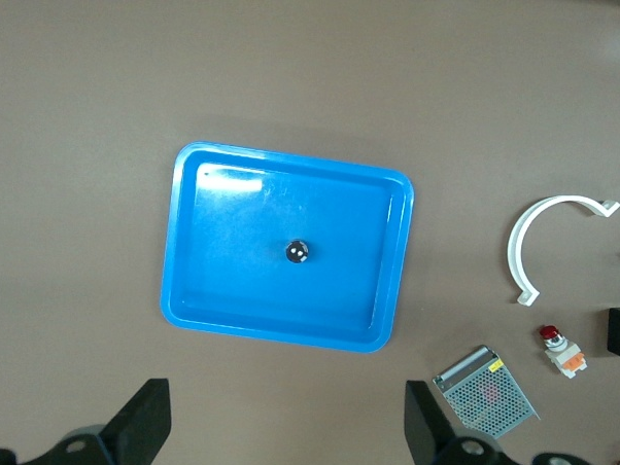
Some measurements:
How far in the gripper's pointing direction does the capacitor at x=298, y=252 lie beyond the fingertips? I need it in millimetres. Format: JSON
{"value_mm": 380}

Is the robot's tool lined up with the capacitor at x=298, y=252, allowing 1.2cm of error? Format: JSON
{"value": false}

